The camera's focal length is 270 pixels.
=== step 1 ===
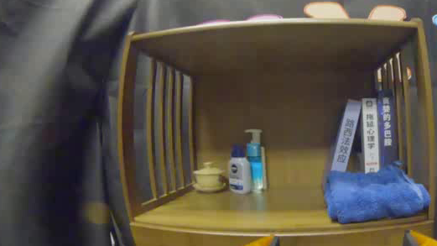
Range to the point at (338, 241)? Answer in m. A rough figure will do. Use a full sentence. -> Seen from the camera, the point at (338, 241) lies at a depth of 0.36 meters.
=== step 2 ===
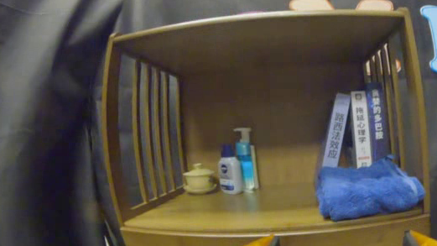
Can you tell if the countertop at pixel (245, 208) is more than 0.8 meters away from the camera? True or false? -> False
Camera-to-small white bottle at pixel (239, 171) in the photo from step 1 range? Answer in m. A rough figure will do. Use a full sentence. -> The scene depth at the small white bottle at pixel (239, 171) in the photo from step 1 is 0.69 meters.
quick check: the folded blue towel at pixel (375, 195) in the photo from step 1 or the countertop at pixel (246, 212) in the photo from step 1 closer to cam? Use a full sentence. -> Of the countertop at pixel (246, 212) in the photo from step 1 and the folded blue towel at pixel (375, 195) in the photo from step 1, the one nearer the lens is the folded blue towel.
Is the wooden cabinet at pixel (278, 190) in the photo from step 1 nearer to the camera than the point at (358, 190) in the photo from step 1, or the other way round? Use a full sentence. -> Comparing how far the point at (358, 190) in the photo from step 1 and the wooden cabinet at pixel (278, 190) in the photo from step 1 are from the camera, the nearer is the point at (358, 190) in the photo from step 1.
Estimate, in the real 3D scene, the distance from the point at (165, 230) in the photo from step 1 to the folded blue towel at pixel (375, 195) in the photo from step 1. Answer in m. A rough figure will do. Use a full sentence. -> The estimated distance from the folded blue towel at pixel (375, 195) in the photo from step 1 to the point at (165, 230) in the photo from step 1 is 0.37 meters.
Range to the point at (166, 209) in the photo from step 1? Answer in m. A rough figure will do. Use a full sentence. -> The scene depth at the point at (166, 209) in the photo from step 1 is 0.57 meters.
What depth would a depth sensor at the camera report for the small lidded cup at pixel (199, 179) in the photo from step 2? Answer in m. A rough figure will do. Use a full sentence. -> The camera sees the small lidded cup at pixel (199, 179) in the photo from step 2 at a depth of 0.71 meters.
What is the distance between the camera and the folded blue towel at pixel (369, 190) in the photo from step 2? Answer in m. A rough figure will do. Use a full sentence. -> From the lens, the folded blue towel at pixel (369, 190) in the photo from step 2 is about 0.35 meters away.
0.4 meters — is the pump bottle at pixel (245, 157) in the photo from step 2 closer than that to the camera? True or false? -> False
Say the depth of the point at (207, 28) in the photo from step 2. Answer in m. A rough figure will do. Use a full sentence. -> The z-distance from the camera to the point at (207, 28) in the photo from step 2 is 0.49 meters.
